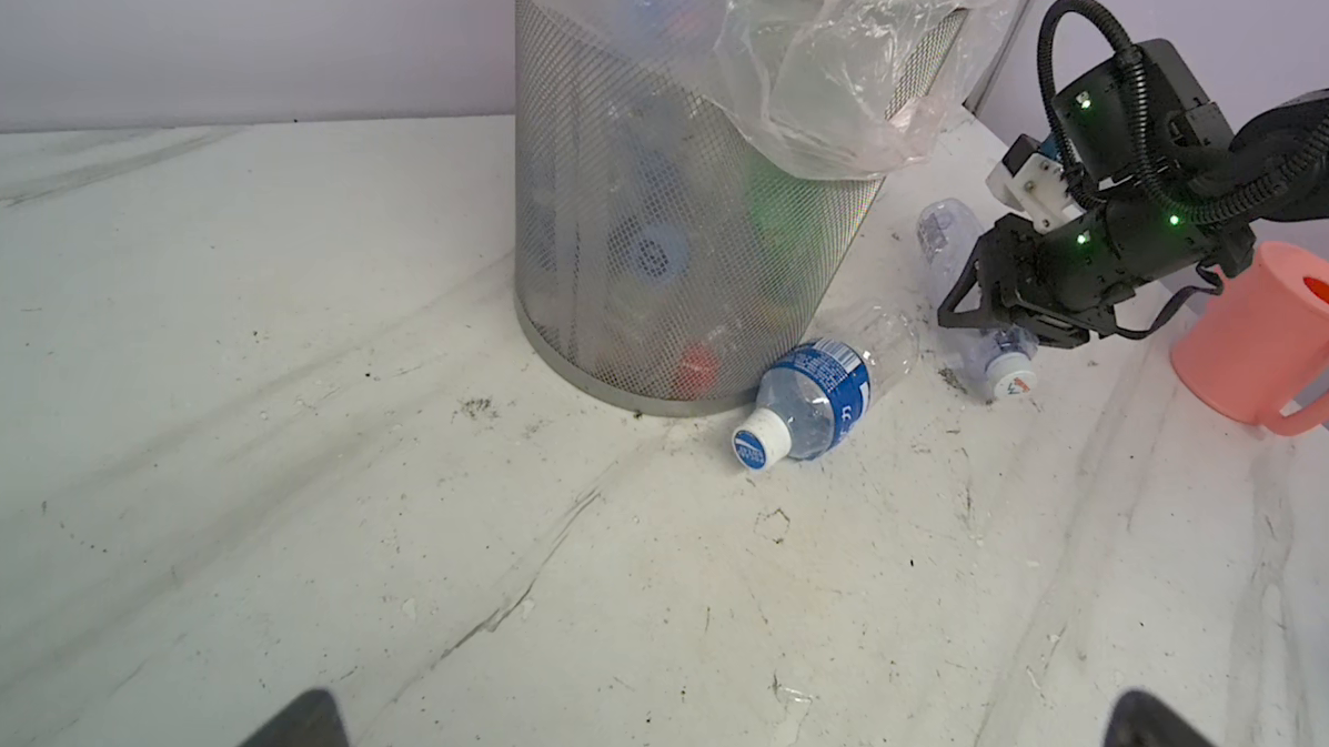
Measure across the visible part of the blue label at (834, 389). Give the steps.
Real span ≈ 5.4 cm
Opposite edges: (808, 344), (854, 422)
Apparent span = √((854 − 808)² + (422 − 344)²) = 91 px
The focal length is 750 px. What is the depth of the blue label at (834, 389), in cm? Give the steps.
Distance from the camera = focal length × real span / apparent span = 750 × 5.4 / 91 = 44.5 cm
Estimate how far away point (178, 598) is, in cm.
34.9
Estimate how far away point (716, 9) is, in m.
0.299
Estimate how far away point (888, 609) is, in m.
0.437
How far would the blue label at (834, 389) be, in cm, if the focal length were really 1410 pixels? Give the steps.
Distance from the camera = focal length × real span / apparent span = 1410 × 5.4 / 91 = 83.7 cm
